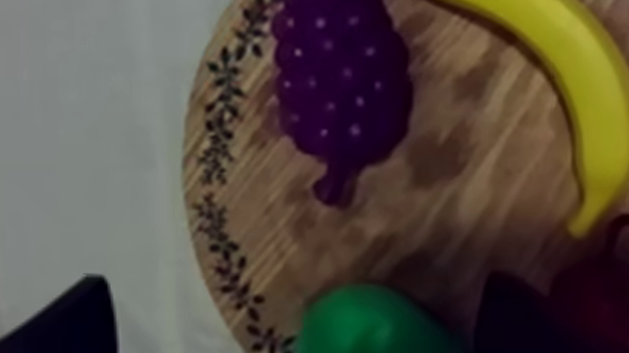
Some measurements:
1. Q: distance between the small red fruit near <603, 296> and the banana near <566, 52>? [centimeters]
About 11.1 cm.
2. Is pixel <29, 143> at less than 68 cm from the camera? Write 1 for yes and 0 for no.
1
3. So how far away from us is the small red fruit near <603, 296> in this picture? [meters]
About 0.242 m.
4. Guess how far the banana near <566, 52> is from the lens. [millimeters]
About 247 mm.
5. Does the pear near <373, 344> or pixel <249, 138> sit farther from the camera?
Pixel <249, 138>.
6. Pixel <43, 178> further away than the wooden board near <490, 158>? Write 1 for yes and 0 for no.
1
